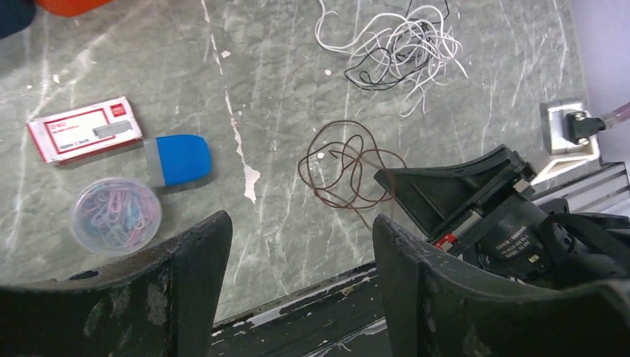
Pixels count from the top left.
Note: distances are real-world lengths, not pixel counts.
As the crow flies, the point at column 334, row 230 to the point at column 590, row 77 is 59.0 centimetres.
The point at column 18, row 271 appears at a camera distance of 25.4 centimetres.
The distance from the camera to the point at column 293, row 267 is 33.9 centimetres.
A straight line from the point at column 611, row 188 to the point at column 293, row 267 would be 59.4 centimetres long.
The point at column 590, row 77 appears at a camera distance of 58.5 centimetres.
